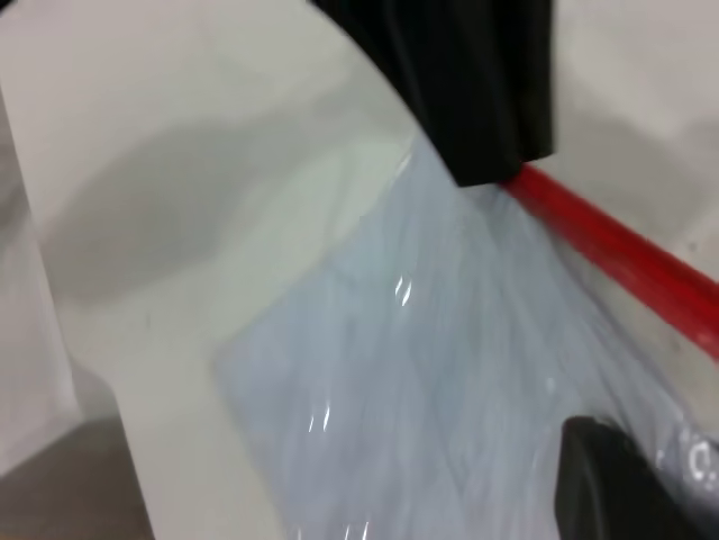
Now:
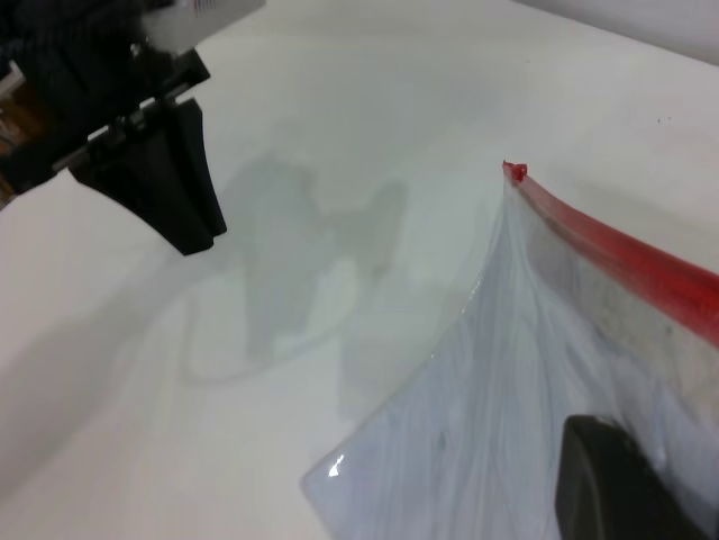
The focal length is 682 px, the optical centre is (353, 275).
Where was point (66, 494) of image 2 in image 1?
[153, 249]
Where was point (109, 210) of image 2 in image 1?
out of view
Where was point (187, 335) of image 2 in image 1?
[289, 109]
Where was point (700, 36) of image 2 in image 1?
out of view
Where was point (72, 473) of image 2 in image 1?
[160, 229]
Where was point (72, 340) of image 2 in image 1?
[166, 96]
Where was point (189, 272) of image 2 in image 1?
[297, 40]
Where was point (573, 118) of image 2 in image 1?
out of view
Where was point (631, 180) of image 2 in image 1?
out of view
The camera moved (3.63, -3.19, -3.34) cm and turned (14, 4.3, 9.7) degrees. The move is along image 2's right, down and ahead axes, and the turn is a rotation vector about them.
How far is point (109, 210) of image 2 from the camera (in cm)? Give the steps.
In image 1: out of view, so can't triangulate
Depth by eye ≈ 63.8 cm
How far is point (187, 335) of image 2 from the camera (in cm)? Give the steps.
In image 1: (289, 109)
Lens distortion: small
Corrected for the turn = (289, 109) rotated by (-14, -4.3, -9.7) degrees = (227, 294)
Disparity in y = 294 - 335 = -41 px
Pixels from centre = 294 - 275 = 19 px
Depth = (focal length * move down - pixels from centre * move ahead) / disparity = (682 * (-3.19) - 19 * (-3.34)) / (-41) = (-2175.58 - (-63.46)) / (-41) = -2112.12 / (-41) = 51.5 cm
